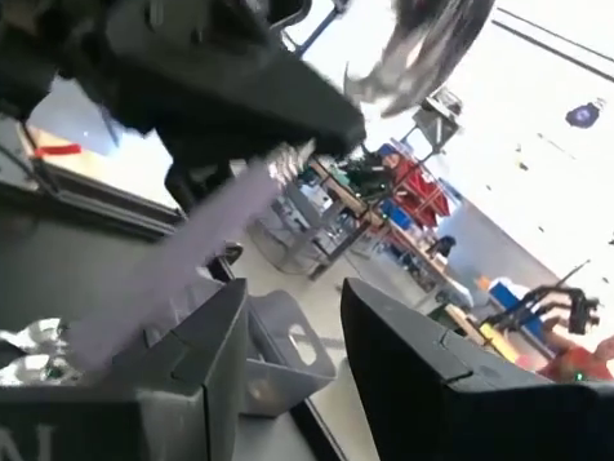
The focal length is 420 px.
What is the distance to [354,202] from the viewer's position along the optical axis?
3.35 metres

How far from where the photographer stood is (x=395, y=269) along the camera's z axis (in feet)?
17.23

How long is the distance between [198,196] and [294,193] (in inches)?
133.34

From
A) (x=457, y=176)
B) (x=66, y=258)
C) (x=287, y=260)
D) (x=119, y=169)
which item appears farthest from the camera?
(x=457, y=176)

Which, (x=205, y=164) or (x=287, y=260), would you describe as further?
(x=287, y=260)

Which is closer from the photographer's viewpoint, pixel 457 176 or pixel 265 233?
pixel 265 233

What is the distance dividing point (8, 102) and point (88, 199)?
0.532 ft

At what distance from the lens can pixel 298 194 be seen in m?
3.55

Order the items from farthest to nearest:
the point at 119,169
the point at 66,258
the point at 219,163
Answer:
1. the point at 119,169
2. the point at 66,258
3. the point at 219,163

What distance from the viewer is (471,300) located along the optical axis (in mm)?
4590

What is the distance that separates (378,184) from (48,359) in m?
3.65

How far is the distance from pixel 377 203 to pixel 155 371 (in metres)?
3.65

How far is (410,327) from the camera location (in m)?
0.08

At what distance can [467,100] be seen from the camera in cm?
469.6

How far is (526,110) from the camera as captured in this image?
175.87 inches

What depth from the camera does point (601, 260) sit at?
407.4 centimetres

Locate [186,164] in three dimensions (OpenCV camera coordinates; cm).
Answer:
(-4.6, -2.5, 15.5)

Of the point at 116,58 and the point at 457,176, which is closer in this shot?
the point at 116,58

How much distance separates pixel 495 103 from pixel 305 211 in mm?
2582

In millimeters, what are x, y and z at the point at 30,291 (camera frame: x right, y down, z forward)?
(-236, 52, 334)

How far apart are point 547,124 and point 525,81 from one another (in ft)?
1.59

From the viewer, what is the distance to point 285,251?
351.5cm

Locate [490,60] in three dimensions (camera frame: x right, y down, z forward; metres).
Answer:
(1.909, -1.785, 4.565)
